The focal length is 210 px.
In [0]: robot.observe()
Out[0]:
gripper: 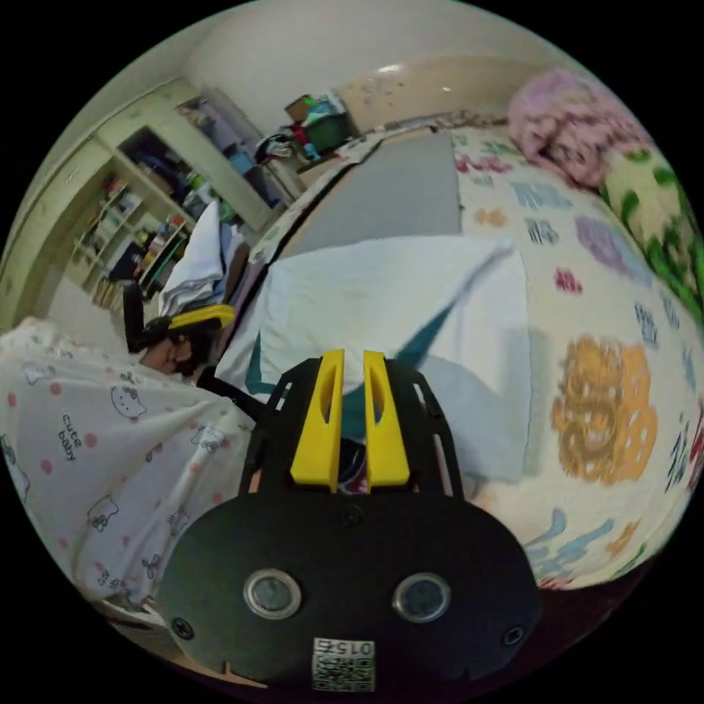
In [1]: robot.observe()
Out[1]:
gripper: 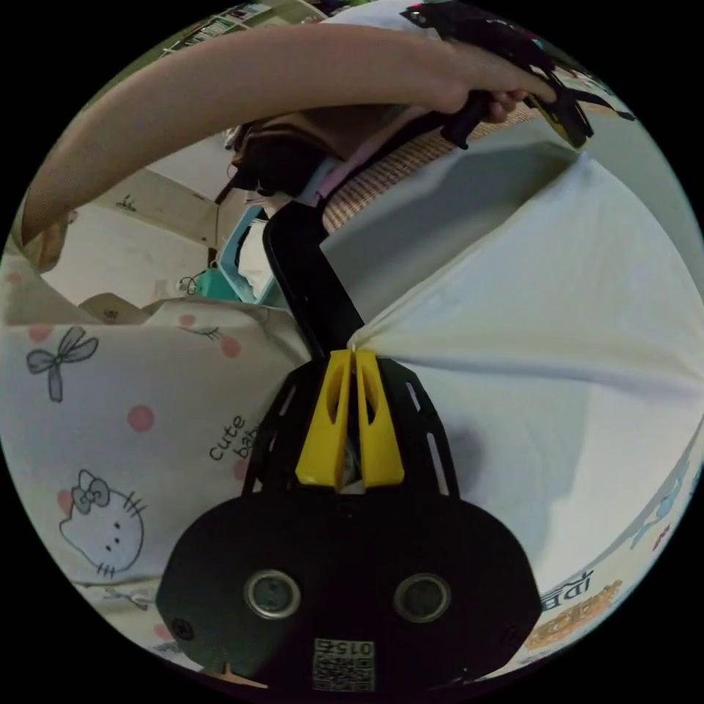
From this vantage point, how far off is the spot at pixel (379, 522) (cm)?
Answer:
4.4 centimetres.
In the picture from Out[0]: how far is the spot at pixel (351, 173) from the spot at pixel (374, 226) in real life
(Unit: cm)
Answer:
77.3 centimetres.
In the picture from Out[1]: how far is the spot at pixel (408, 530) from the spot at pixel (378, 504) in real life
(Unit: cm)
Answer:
1.1 centimetres.
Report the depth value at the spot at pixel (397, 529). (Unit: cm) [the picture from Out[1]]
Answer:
4.2 centimetres.
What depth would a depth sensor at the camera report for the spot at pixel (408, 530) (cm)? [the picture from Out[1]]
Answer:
4.1 centimetres.
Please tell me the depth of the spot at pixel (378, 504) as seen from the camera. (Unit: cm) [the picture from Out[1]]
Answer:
4.8 centimetres.
